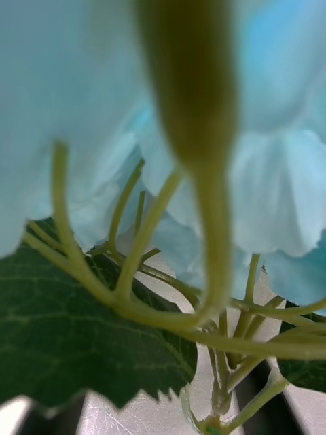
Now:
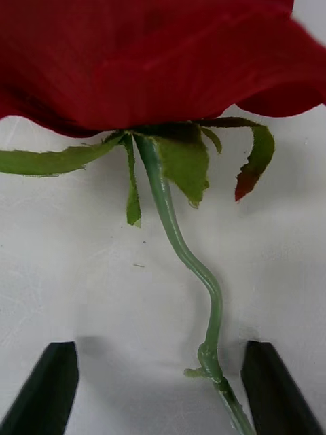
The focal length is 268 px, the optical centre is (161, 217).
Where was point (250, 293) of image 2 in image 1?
out of view
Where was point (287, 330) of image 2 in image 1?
out of view
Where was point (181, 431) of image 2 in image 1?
out of view
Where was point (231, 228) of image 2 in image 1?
out of view
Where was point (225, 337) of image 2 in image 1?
out of view
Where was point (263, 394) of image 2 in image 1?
on the gripper
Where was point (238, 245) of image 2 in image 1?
out of view
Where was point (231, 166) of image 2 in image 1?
out of view
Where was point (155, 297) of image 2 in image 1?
out of view
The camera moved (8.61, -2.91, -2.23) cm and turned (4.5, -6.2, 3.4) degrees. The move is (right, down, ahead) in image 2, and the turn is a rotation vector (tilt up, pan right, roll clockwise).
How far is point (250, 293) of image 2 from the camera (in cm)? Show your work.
Match in image 1: out of view, so can't triangulate
Estimated depth ≈ 10.1 cm
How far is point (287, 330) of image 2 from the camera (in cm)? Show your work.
Match in image 1: out of view, so can't triangulate
Estimated depth ≈ 10.2 cm
